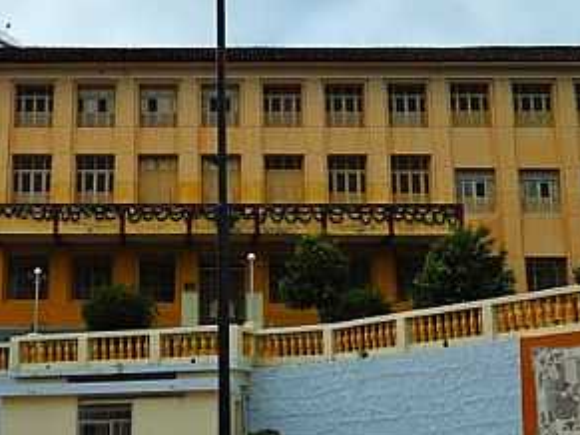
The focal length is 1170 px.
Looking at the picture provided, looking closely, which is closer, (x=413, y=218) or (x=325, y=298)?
(x=325, y=298)

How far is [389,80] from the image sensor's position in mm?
45895

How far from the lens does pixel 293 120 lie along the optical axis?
150 feet

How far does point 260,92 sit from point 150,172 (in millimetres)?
5304

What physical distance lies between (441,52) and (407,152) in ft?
13.5

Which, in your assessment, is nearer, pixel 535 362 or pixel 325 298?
pixel 535 362

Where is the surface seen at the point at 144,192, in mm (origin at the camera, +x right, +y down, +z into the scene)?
(-5640, -963, 44867)

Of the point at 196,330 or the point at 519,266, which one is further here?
the point at 519,266

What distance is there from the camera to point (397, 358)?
23547 millimetres

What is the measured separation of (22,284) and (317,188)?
11762mm

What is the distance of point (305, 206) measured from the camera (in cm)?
4262

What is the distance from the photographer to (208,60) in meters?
45.5

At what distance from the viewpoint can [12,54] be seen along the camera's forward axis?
4489cm

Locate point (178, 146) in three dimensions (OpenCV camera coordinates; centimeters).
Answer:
(-434, -275, 4506)

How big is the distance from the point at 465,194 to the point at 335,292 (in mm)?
10710

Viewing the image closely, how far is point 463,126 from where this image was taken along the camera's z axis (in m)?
46.0

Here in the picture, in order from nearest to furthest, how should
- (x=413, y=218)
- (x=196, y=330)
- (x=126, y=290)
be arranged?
(x=196, y=330), (x=126, y=290), (x=413, y=218)

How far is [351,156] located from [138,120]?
8.40m

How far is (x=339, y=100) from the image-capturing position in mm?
46038

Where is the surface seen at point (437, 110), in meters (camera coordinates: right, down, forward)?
(5.64, -4.15, 45.80)

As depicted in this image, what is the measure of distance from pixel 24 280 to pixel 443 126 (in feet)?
56.0

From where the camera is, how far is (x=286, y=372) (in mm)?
25871

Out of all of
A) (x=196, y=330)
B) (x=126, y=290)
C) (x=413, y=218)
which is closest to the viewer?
(x=196, y=330)
